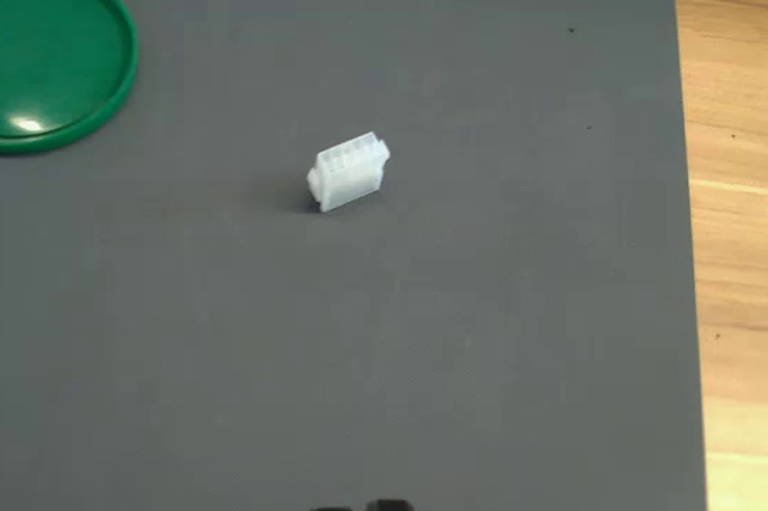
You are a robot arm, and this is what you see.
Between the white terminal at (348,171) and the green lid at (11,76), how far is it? around 13.9 centimetres
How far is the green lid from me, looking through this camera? around 33.6 centimetres
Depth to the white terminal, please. around 31.4 centimetres
